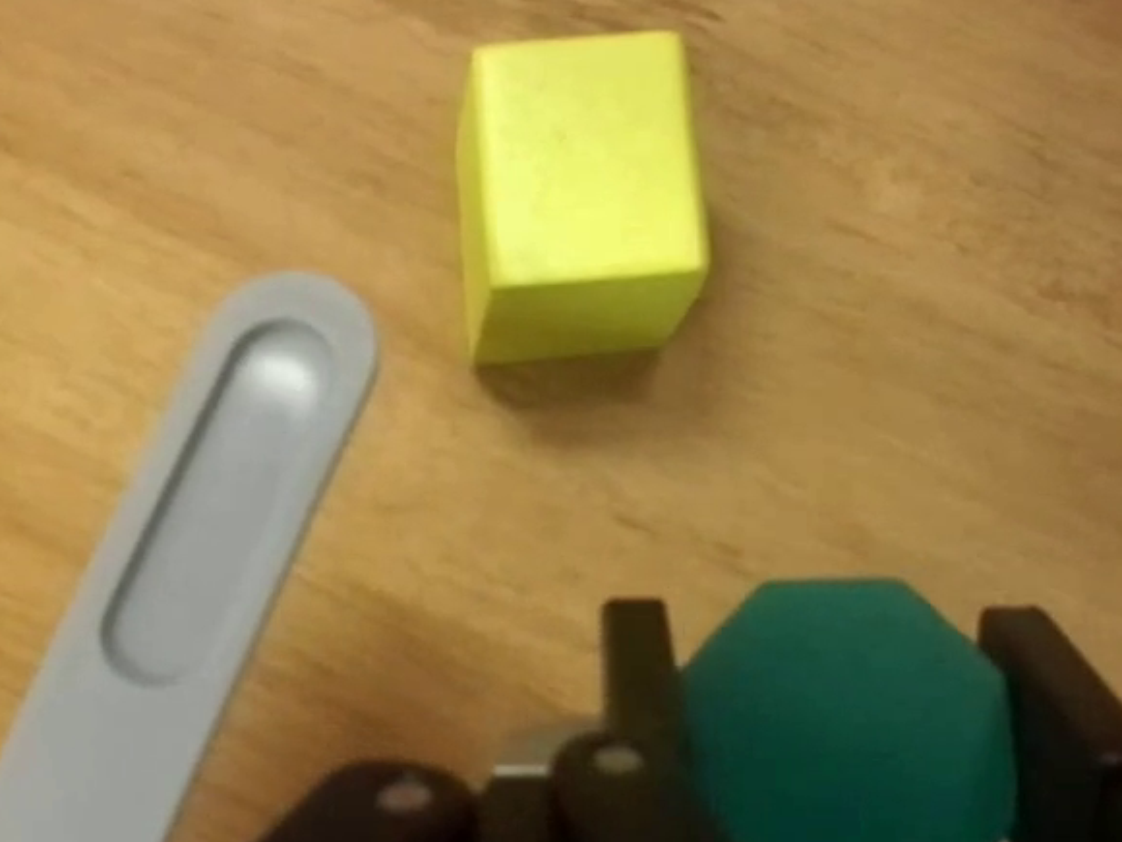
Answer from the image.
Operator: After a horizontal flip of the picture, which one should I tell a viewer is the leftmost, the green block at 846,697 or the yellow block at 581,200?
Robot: the green block
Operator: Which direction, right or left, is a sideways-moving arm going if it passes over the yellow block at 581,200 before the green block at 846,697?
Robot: right
